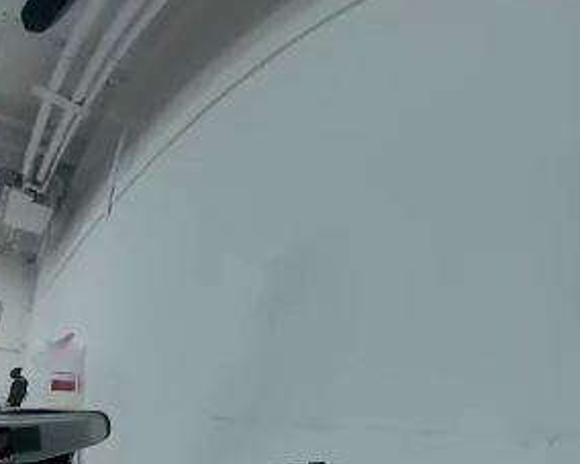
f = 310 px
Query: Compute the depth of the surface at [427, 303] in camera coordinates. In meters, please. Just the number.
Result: 0.410
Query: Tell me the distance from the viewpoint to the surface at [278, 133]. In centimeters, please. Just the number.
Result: 81.3
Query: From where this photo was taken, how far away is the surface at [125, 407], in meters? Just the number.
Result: 0.909
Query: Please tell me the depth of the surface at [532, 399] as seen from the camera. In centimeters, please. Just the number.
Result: 27.0
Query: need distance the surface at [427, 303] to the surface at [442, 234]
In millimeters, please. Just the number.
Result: 108
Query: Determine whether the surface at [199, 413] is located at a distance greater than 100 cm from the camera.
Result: nope
